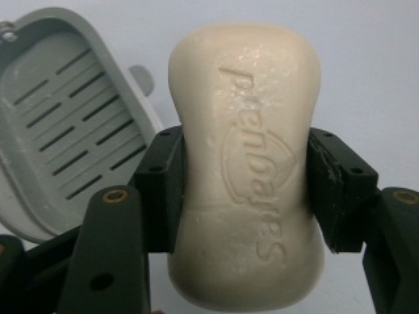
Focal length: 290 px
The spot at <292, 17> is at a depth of 0.221 meters.
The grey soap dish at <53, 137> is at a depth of 0.166 meters.
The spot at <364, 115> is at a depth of 0.210 meters.
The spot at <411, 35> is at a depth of 0.224 meters.
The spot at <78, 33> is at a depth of 0.159 meters.
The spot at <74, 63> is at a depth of 0.162 meters.
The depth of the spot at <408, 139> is 0.209 meters.
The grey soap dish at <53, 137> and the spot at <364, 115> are 0.213 meters apart.
